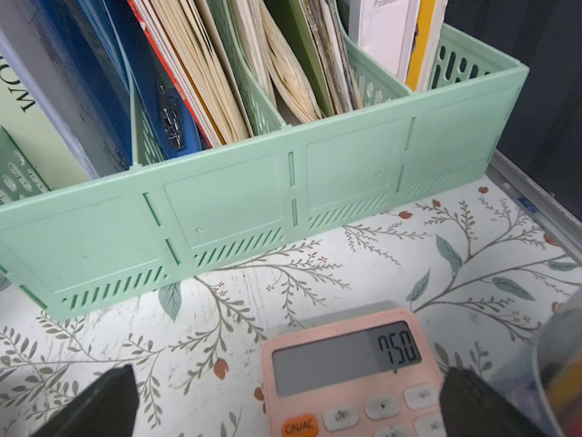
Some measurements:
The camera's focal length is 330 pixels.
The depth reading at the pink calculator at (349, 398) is 17.0 cm.
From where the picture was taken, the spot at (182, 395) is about 18.8 cm away.
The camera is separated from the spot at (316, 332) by 19.0 cm.
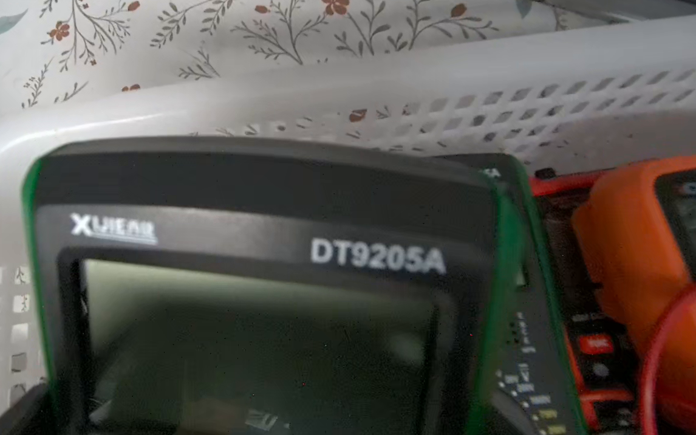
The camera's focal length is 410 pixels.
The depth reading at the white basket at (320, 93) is 15.4 cm.
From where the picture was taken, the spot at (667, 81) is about 19.3 cm away.
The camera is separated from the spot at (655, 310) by 16.5 cm.
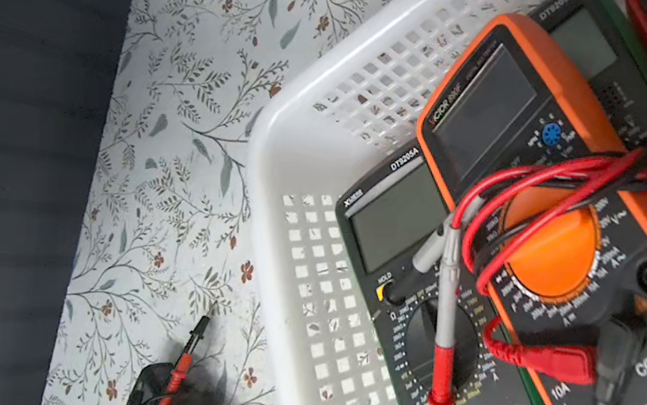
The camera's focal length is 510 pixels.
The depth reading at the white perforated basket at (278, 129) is 33.1 cm.
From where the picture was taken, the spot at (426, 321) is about 27.9 cm away.
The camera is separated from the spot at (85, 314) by 65.3 cm.
